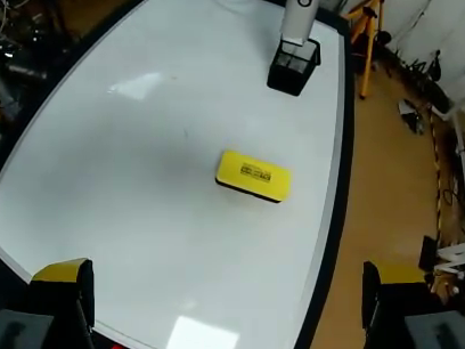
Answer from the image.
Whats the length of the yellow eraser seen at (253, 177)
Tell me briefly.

11.0 centimeters, roughly.

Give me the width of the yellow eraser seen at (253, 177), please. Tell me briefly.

Somewhere near 5.0 centimeters.

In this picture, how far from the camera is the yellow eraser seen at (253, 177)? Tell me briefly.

34.9 centimeters, roughly.

